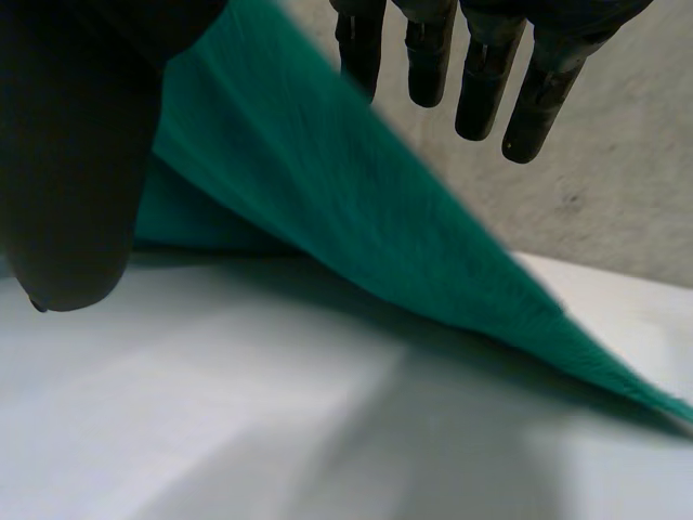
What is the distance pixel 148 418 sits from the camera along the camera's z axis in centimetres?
17.4

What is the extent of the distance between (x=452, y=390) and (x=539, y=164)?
1.313 ft

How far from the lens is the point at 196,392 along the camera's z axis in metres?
0.193

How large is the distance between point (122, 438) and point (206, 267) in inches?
7.27

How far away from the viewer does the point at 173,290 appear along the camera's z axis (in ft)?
0.955

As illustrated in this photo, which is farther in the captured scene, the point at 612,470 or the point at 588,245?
the point at 588,245

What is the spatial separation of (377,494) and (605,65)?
51.3 centimetres

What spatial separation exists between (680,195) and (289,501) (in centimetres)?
51.6

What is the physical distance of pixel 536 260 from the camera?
0.512 meters

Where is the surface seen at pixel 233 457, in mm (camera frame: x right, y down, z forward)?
(-41, 75, 159)

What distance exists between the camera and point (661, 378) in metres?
0.252

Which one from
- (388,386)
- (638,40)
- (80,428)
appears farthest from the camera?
(638,40)

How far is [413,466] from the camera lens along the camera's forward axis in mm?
164

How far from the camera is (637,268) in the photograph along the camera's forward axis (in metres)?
0.490

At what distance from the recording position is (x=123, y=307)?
0.263 metres

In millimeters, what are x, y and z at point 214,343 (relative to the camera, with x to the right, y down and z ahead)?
(-70, 48, 235)

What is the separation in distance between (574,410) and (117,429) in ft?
0.682

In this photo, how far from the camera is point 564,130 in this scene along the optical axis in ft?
1.634

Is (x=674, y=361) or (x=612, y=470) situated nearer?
(x=612, y=470)

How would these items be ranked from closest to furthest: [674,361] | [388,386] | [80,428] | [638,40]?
[80,428] < [388,386] < [674,361] < [638,40]

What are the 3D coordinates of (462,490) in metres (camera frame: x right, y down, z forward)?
(0.044, 0.086, 0.156)

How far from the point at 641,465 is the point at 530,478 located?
5.4 centimetres

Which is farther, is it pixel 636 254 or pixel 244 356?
pixel 636 254
